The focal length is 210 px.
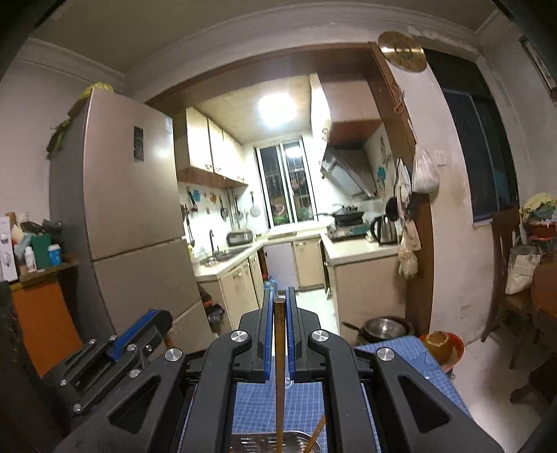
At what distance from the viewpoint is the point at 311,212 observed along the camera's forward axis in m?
3.352

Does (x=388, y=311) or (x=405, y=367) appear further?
(x=388, y=311)

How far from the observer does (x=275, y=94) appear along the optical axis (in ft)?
6.058

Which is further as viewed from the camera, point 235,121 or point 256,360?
point 235,121

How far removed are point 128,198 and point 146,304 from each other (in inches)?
16.90

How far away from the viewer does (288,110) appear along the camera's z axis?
228.0 cm

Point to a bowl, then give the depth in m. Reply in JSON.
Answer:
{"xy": [440, 346], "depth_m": 0.789}

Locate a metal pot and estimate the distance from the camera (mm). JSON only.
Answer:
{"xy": [383, 328], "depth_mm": 1226}

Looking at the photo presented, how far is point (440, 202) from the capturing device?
35.95 inches

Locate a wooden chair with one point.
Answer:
(504,278)

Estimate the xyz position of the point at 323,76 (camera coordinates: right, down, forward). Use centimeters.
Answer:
(32.5, -113.3, 117.4)

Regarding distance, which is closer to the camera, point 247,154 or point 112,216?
point 112,216

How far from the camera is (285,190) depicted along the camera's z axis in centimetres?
334.9

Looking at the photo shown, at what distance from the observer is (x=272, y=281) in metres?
2.767

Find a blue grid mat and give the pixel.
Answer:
(442,384)

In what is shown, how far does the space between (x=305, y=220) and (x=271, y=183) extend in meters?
0.801

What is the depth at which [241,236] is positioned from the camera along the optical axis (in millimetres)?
2972

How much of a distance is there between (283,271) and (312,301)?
59.9cm

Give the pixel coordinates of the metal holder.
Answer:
(264, 443)

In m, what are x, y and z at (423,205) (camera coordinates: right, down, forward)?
(0.794, -0.174, 0.965)

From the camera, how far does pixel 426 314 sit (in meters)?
1.031

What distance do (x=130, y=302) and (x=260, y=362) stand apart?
0.812 meters
